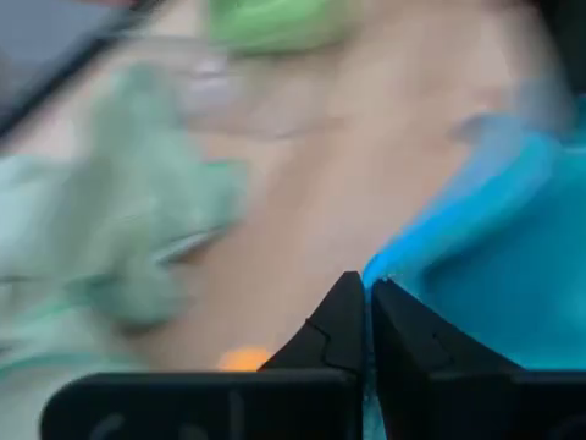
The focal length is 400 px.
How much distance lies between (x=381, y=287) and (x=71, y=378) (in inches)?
7.85

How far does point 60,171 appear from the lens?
1.031ft

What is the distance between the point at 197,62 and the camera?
458 mm

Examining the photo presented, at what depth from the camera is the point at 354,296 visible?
8.7 centimetres

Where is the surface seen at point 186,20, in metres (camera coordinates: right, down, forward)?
(-0.135, -0.255, 0.517)

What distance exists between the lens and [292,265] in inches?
11.41

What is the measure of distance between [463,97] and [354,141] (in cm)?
11.2

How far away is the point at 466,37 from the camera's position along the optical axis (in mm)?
401

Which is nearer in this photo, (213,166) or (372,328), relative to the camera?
(372,328)

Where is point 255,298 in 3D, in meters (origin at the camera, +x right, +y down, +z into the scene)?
(-0.026, 0.055, 0.281)

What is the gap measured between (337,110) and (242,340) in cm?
22.7

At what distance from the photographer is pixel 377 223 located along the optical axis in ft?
0.971

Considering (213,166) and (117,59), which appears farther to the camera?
(117,59)

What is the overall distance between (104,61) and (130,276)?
1.064 feet

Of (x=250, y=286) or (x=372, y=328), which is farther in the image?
(x=250, y=286)

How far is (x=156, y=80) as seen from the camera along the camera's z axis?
17.20 inches

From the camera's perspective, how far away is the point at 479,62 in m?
0.375

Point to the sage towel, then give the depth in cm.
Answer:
(82,232), 29.5 cm
